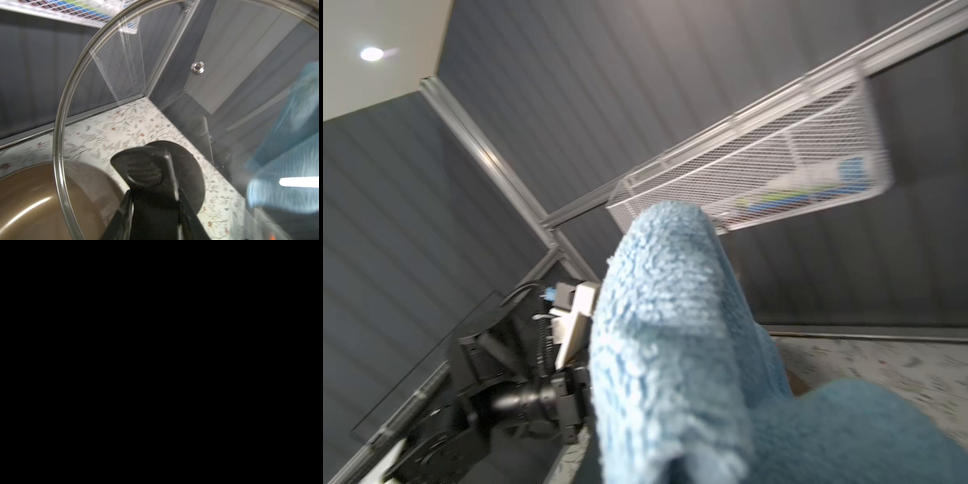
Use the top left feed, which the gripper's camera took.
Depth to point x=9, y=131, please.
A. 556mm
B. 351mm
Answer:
B.
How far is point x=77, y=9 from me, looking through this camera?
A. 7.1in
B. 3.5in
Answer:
A.
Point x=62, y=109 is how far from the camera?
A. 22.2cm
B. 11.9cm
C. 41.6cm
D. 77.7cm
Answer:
B.
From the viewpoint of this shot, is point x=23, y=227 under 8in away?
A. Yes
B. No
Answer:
B.
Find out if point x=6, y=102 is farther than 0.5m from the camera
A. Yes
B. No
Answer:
B.
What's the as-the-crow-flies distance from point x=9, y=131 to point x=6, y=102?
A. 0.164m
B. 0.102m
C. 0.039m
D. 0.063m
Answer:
B.
